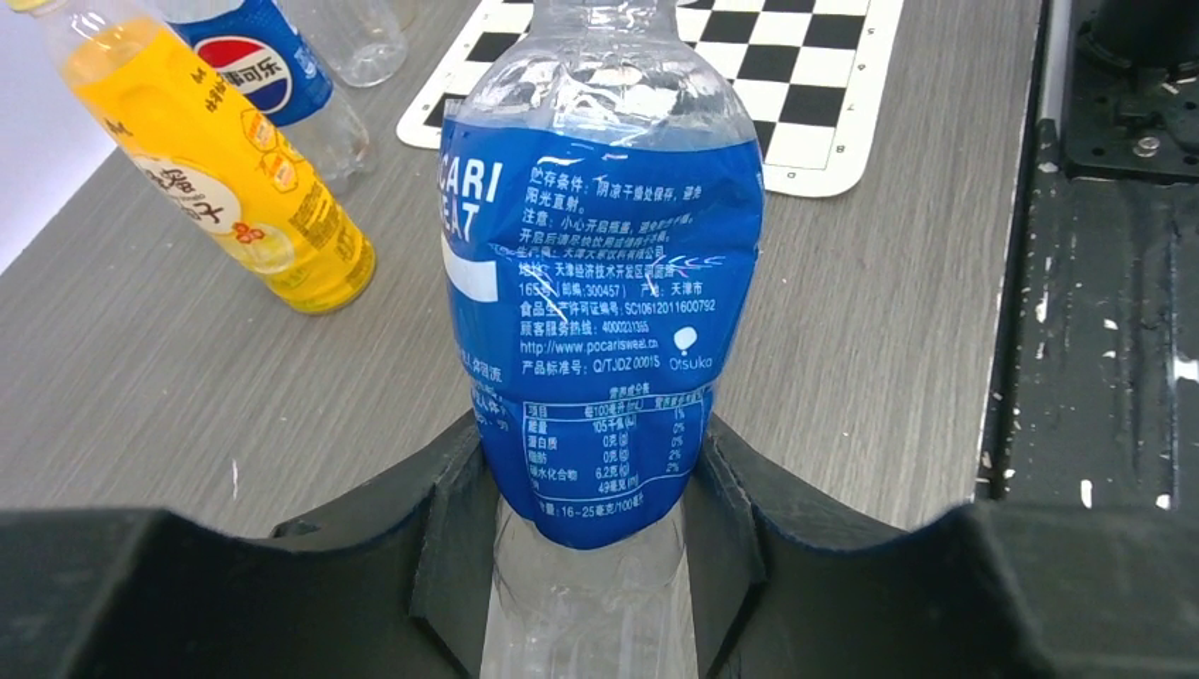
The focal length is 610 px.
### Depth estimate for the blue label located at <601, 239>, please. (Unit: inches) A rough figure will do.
4in

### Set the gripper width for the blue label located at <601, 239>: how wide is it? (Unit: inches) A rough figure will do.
2in

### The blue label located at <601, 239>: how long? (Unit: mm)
67mm

